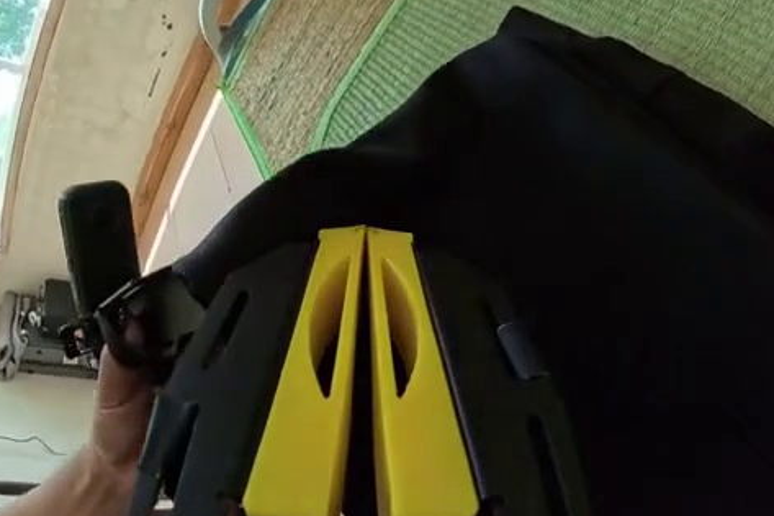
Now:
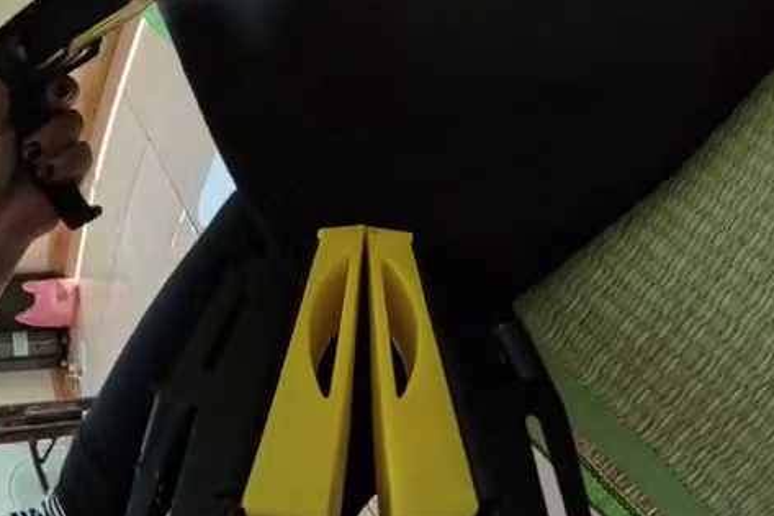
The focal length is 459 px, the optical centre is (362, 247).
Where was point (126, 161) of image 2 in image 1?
[203, 201]
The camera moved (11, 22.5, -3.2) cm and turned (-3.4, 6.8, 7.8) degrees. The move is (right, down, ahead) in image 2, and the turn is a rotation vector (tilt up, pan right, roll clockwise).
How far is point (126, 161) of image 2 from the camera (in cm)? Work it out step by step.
Same point in image 1: (203, 201)
Lens distortion: too large to triangulate
Depth ≈ 233.7 cm
